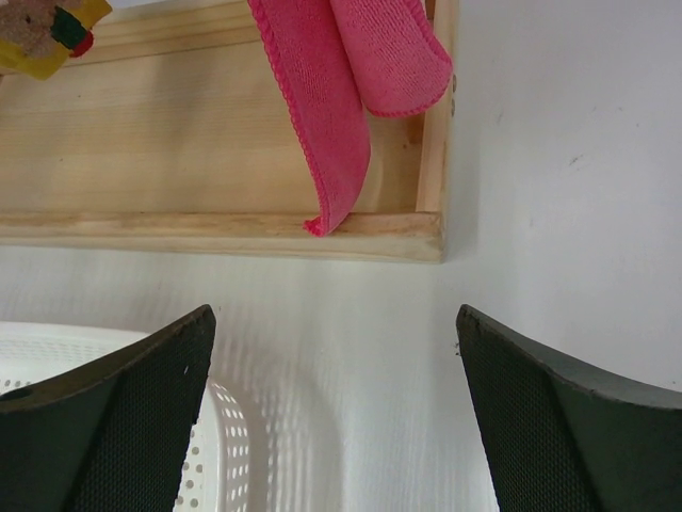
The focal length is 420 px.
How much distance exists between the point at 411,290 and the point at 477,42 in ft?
0.71

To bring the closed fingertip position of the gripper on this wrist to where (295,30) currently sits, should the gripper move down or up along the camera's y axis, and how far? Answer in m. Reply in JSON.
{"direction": "up", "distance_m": 0.099}

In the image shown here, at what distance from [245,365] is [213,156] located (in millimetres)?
189

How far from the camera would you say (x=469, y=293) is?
279 millimetres

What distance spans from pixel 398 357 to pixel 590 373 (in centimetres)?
19.7

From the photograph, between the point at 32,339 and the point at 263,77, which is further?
the point at 263,77

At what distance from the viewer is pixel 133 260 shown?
36.7cm

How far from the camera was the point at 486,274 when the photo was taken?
0.28m

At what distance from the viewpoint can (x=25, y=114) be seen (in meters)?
0.47

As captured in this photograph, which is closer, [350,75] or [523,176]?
[350,75]

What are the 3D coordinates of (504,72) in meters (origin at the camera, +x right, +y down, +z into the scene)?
(0.130, -0.146, 0.326)

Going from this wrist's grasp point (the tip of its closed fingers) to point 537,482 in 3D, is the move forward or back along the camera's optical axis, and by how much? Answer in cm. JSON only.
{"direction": "back", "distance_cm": 6.0}

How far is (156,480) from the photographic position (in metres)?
0.10

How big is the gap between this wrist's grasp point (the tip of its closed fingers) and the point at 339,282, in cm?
15.8

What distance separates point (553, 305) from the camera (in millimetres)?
262

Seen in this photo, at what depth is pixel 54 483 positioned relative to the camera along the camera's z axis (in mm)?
66

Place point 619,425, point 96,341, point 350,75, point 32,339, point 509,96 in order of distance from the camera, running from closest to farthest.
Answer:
point 619,425, point 350,75, point 96,341, point 32,339, point 509,96

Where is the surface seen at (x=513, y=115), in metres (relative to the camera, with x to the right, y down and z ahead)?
(0.131, -0.106, 0.312)

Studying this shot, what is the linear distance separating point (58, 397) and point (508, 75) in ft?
1.16

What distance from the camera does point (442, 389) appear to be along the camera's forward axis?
0.865 feet

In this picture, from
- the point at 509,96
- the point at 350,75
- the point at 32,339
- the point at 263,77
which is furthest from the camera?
the point at 263,77

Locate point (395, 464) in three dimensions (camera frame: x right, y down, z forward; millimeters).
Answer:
(35, 129, 257)

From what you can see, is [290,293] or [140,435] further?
[290,293]

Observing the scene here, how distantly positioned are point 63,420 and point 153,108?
1.365 feet

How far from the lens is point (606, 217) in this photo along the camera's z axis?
27.0 cm

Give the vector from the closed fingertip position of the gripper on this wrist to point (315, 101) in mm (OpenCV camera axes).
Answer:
(-8, -85, 22)
